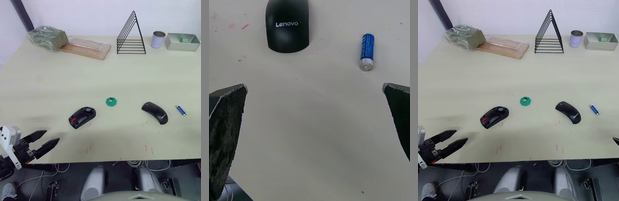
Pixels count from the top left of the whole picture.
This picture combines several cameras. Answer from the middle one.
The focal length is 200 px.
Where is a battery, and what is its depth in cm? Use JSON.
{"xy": [367, 51], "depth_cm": 22.0}
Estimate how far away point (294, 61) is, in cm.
23.4
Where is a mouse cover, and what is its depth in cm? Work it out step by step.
Location: (288, 29)
Opposite edges: (265, 23), (309, 23)
Size in the image = 309 - 265 = 44 px
Real size ~ 5.2 cm
Distance = focal length * real size / size in the image = 200 * 5.2 / 44 = 23.6 cm
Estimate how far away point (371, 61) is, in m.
0.213
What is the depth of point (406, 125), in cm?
8.2
